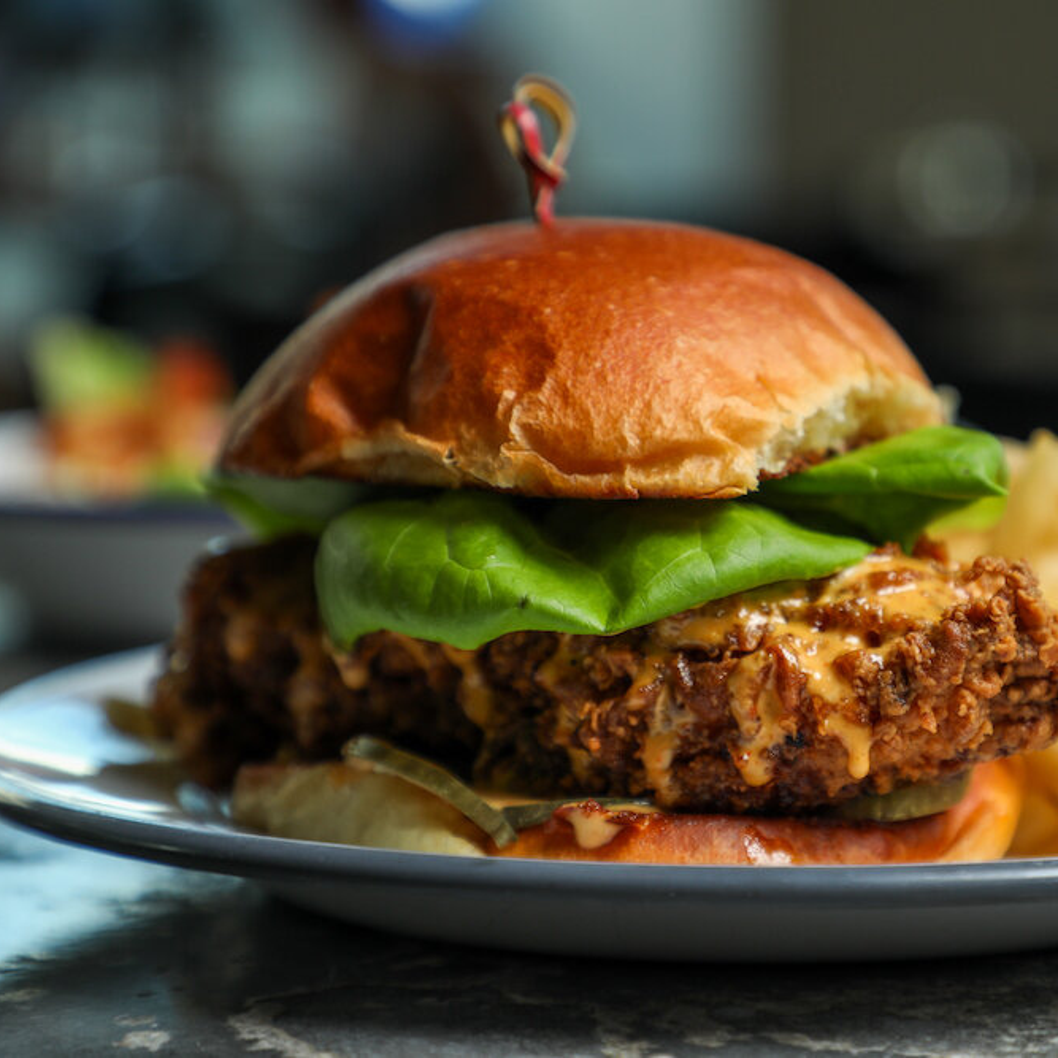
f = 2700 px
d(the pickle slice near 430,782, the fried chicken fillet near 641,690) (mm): 34
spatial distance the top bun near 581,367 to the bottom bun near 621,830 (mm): 67
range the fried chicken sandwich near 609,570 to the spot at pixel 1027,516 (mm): 97
